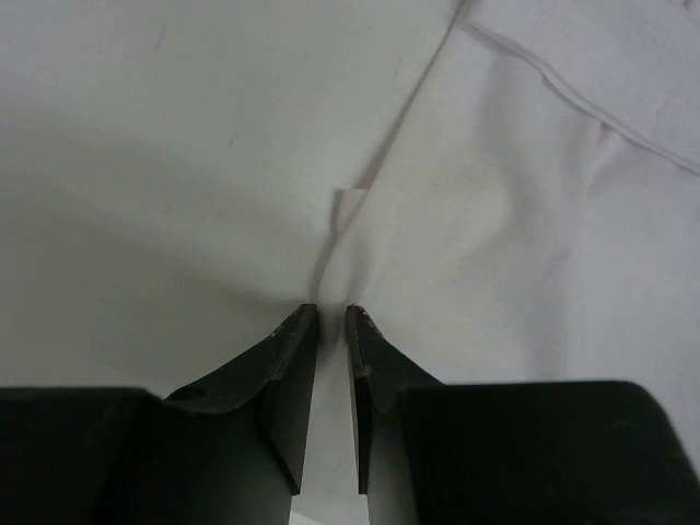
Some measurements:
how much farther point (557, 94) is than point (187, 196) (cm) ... 2.6
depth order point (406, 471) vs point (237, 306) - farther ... point (237, 306)
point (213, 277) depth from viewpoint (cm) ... 14.3
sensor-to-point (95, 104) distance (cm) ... 12.8
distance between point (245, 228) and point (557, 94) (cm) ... 13.0
